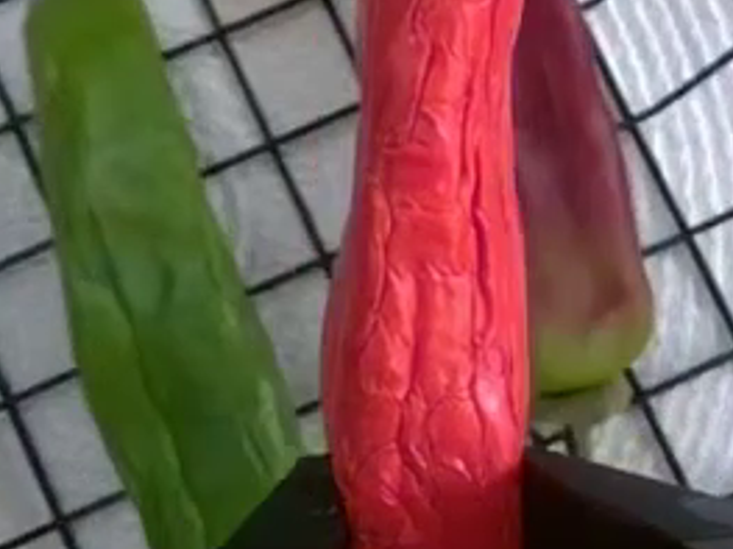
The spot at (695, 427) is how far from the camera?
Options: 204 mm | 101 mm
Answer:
204 mm
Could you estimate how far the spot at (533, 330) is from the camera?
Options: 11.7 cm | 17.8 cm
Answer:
17.8 cm
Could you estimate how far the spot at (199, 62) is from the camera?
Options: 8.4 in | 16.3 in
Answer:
8.4 in
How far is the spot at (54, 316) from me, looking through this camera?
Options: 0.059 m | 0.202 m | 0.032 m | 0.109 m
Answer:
0.202 m
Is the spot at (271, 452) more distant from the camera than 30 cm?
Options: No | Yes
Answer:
No
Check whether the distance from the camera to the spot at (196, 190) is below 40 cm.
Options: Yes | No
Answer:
Yes
